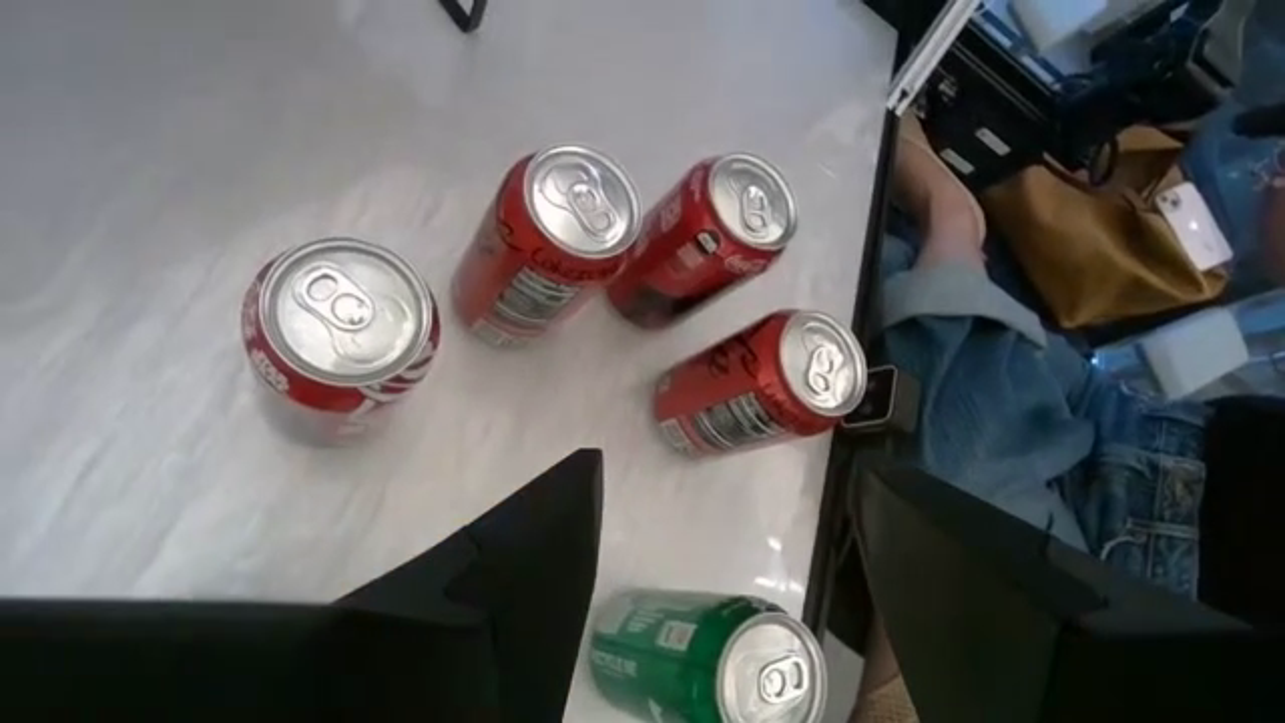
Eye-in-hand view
Which is it for the red aluminium cola can at 715,231 to reach the silver-and-red can at 342,328: farther from the camera, or closer to it?

closer

If the gripper fingers can only open to 37mm, is the red aluminium cola can at 715,231 narrow enough to fit between them? (yes/no)

no

Direction check: does moving the silver-and-red can at 342,328 to the green can at 703,659 mean going left or right in the image?

right

Versus the silver-and-red can at 342,328, is the red aluminium cola can at 715,231 further right or further left in the image?

right

